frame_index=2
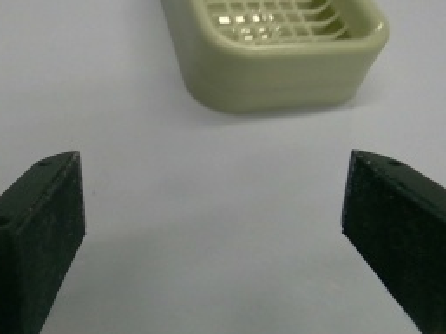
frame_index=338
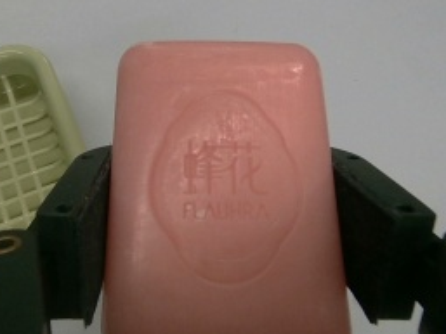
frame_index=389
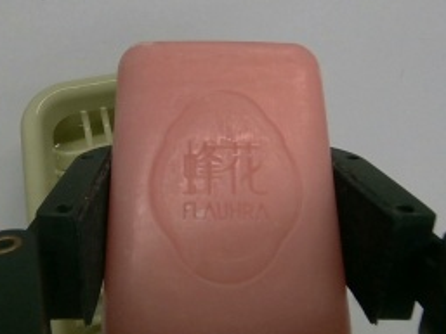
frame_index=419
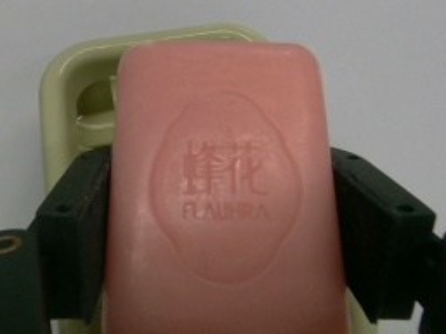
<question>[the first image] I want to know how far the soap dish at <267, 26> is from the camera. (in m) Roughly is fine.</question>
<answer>0.18 meters.</answer>
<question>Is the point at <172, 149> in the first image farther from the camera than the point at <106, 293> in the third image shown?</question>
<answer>Yes.</answer>
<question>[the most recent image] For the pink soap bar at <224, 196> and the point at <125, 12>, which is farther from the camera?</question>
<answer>The point at <125, 12>.</answer>
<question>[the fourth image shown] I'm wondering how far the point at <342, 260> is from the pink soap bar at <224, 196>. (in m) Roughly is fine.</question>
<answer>0.03 meters.</answer>
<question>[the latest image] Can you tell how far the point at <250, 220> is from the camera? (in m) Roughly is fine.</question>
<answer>0.08 meters.</answer>
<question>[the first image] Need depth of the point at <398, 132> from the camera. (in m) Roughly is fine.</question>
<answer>0.18 meters.</answer>
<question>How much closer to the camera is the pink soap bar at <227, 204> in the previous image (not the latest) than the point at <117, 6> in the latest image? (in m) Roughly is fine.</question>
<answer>0.10 meters.</answer>
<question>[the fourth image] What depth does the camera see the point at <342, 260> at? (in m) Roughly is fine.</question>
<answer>0.09 meters.</answer>
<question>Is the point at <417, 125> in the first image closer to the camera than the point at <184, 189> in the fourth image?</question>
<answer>No.</answer>
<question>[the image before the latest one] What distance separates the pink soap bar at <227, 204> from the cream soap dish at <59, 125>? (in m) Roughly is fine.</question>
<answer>0.11 meters.</answer>
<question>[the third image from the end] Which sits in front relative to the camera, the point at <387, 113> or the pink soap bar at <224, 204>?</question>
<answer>The pink soap bar at <224, 204>.</answer>
